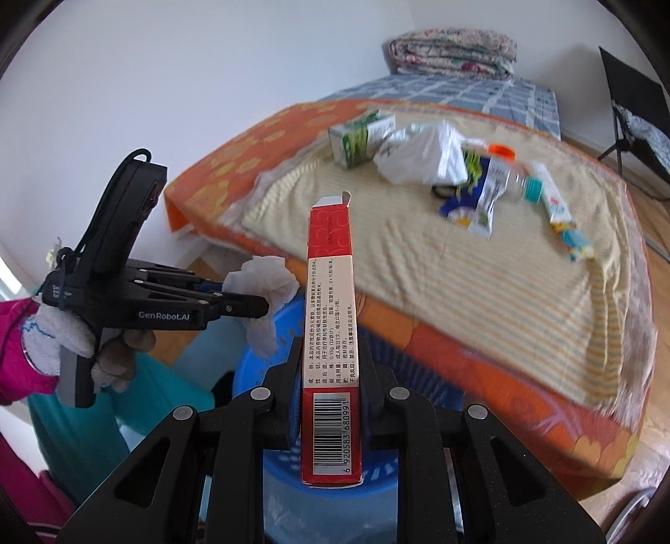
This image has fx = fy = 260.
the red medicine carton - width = 0.02 m.
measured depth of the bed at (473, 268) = 0.22 m.
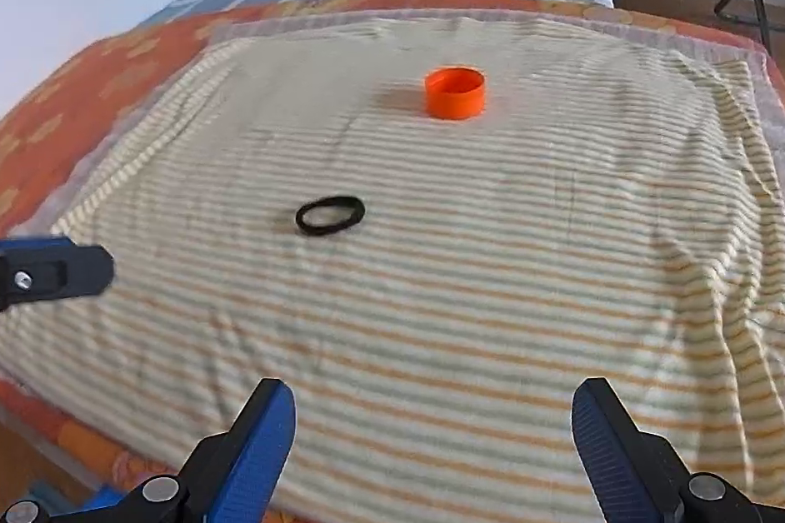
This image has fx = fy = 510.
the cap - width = 0.05 m.
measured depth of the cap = 0.36 m.
